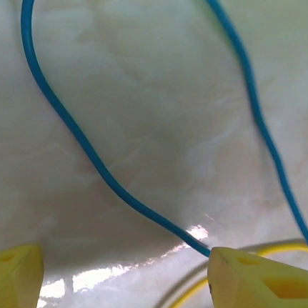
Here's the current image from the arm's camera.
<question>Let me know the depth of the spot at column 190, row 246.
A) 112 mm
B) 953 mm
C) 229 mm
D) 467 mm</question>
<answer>A)</answer>
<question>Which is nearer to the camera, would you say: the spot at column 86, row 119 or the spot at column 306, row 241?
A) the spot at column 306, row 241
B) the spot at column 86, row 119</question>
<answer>B)</answer>
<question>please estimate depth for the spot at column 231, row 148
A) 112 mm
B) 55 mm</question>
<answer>A)</answer>
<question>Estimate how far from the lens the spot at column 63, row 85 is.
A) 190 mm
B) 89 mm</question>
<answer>B)</answer>
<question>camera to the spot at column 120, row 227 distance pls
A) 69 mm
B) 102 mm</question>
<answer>B)</answer>
